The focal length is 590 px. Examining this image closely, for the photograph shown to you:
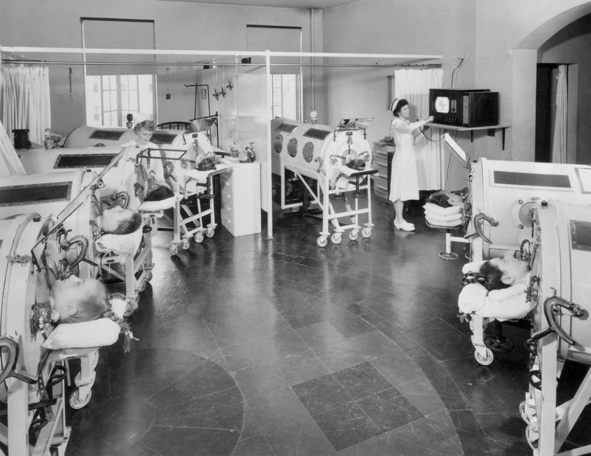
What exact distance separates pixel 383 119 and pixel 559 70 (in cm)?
279

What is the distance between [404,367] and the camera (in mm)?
3971

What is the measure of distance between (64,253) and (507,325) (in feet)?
10.8

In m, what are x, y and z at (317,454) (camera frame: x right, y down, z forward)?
(0.12, 1.18, 3.07)

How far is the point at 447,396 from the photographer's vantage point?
3.61m

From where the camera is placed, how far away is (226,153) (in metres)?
7.81

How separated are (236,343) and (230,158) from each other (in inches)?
144

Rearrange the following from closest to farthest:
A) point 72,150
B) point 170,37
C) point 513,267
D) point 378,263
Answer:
point 513,267, point 72,150, point 378,263, point 170,37

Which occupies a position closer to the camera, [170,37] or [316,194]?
[316,194]

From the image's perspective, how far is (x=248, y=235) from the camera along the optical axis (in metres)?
7.20

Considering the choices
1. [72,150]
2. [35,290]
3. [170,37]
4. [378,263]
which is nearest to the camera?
[35,290]

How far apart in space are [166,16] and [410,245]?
6577 mm

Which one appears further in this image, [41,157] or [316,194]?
[316,194]

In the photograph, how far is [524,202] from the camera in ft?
12.3

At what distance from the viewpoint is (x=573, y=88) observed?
848 cm

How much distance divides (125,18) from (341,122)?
5.43 meters

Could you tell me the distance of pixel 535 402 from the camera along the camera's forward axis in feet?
9.96

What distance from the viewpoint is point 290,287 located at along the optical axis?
5.45 meters

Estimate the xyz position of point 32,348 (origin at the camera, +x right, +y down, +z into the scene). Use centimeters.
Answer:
(-108, 50, 242)

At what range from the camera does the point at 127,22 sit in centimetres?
1028

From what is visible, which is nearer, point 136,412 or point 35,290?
point 35,290

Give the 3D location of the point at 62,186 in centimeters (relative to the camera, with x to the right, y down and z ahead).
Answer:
(-145, -26, 365)

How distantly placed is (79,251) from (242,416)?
133 centimetres
